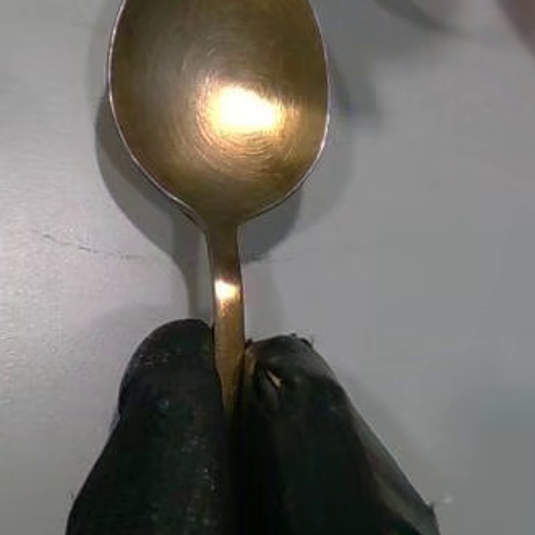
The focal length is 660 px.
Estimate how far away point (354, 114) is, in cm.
13.4
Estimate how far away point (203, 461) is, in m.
0.067
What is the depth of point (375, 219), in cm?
12.6
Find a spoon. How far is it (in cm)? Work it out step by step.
Location: (218, 60)
Endpoints: (157, 185), (327, 120)
Size in the image = sqrt((327 - 157)**2 + (185 - 120)**2) = 182 px
Actual size ~ 3.2 cm
Distance from the camera = focal length * actual size / size in the image = 660 * 3.2 / 182 = 11.6 cm
